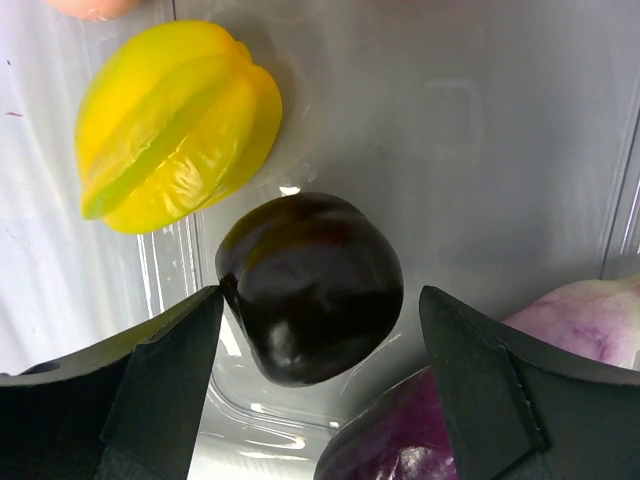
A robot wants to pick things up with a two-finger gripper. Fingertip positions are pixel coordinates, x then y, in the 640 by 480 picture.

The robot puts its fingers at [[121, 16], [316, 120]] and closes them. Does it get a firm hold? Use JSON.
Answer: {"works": true}

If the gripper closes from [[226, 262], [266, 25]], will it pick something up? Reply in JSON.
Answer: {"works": false, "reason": "slips"}

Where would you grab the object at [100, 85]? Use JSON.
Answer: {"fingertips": [[119, 41], [242, 220]]}

